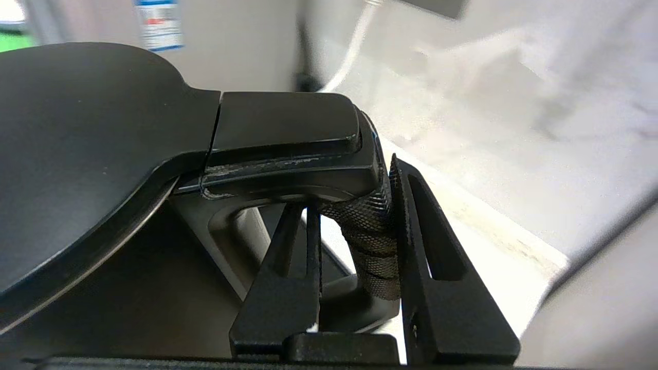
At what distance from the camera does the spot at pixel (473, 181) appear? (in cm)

Its depth is about 50.2 cm.

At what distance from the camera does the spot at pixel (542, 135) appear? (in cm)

Its depth is about 40.4 cm.

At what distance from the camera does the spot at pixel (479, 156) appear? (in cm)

Its depth is about 47.6 cm.

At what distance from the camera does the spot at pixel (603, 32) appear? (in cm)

Its depth is about 32.0 cm.

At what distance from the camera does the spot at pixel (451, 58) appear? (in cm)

Its depth is about 43.6 cm.

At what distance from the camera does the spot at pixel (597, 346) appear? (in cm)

Its depth is about 46.0 cm.

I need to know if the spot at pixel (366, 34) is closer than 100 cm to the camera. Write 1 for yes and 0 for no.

1

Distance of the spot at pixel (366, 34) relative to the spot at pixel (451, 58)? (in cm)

My estimate is 14.0 cm.

